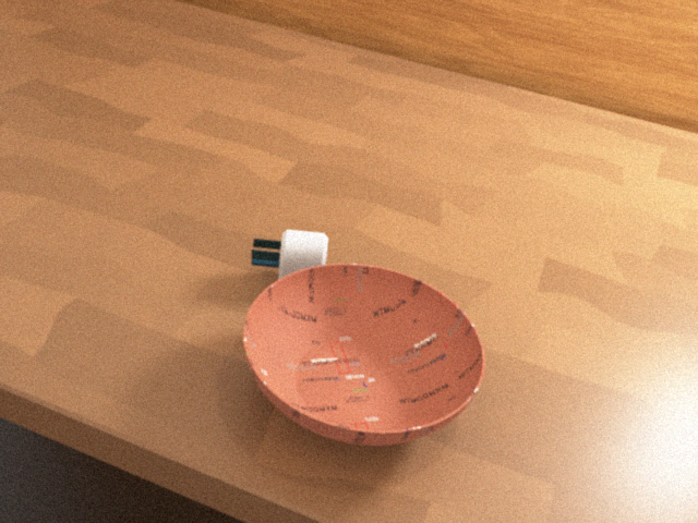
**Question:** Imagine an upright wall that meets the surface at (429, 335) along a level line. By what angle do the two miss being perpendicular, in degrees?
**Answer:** 43°

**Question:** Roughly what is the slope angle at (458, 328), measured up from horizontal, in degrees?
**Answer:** 69°

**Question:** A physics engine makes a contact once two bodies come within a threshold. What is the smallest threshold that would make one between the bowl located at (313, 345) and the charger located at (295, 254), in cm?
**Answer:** 1.9 centimeters

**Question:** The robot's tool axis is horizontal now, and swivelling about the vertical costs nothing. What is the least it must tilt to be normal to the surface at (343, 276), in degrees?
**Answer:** 18°

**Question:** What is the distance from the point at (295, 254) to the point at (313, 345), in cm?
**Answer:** 6.3 centimeters

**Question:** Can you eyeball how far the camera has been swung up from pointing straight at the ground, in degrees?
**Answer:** 54°

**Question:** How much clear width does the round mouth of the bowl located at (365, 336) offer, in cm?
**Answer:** 12.8 centimeters

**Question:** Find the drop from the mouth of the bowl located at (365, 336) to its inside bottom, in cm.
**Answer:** 3.5 centimeters

